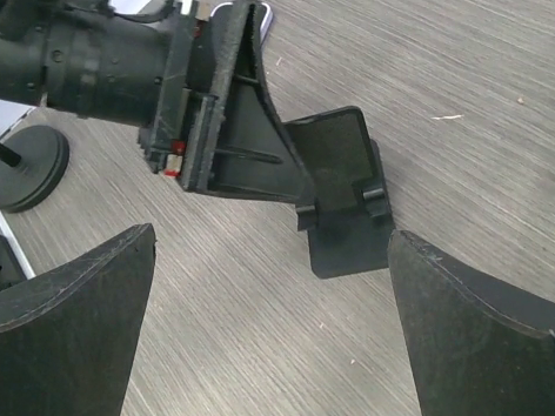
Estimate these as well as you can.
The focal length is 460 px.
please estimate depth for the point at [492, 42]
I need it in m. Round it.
about 0.40 m

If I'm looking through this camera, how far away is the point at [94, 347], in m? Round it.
about 0.10 m

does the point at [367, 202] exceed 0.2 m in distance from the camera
yes

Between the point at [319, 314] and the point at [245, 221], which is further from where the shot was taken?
the point at [245, 221]

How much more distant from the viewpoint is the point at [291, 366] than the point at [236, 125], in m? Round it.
about 0.11 m

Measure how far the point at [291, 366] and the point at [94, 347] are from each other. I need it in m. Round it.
about 0.26 m

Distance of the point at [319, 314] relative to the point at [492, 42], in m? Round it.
about 0.28 m

